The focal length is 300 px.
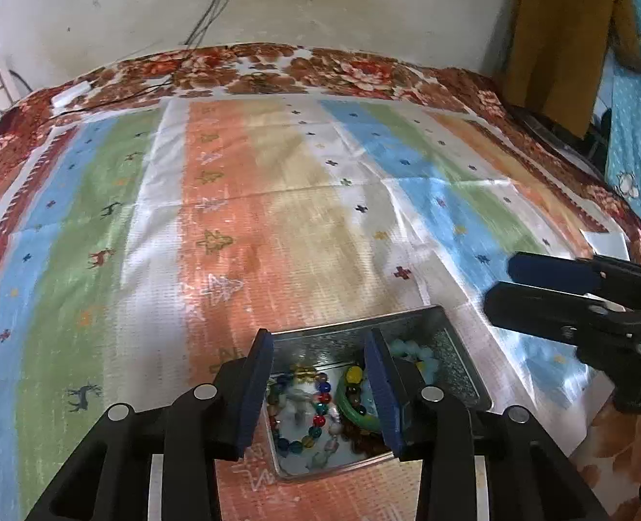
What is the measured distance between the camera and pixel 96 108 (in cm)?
56.4

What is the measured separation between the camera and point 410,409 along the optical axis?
72mm

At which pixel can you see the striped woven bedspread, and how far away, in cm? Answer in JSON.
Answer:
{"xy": [264, 217], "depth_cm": 35.7}

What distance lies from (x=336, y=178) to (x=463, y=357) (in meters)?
0.323

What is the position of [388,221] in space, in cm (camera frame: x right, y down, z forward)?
(8.9, -5.1, 38.2)

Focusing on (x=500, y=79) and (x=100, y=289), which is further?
(x=500, y=79)

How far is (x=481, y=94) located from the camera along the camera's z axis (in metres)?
0.943

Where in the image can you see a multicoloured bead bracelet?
(301,410)

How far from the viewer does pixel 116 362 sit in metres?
0.200

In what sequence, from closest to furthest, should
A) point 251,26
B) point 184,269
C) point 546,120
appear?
1. point 184,269
2. point 251,26
3. point 546,120

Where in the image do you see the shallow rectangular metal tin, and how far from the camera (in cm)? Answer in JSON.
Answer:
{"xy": [452, 347], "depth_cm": 19.6}

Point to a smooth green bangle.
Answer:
(354, 413)

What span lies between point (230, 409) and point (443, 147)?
0.698 m

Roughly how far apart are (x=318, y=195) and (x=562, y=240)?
1.575ft

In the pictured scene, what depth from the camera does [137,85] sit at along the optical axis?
0.650 m

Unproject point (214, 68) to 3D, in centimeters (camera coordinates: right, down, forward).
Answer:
(-33.1, -60.2, 75.0)

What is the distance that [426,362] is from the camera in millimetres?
218

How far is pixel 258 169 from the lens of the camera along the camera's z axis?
0.428 metres

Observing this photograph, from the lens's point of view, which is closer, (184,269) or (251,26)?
(184,269)

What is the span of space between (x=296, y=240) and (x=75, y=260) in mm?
271

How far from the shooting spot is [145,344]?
0.718 feet
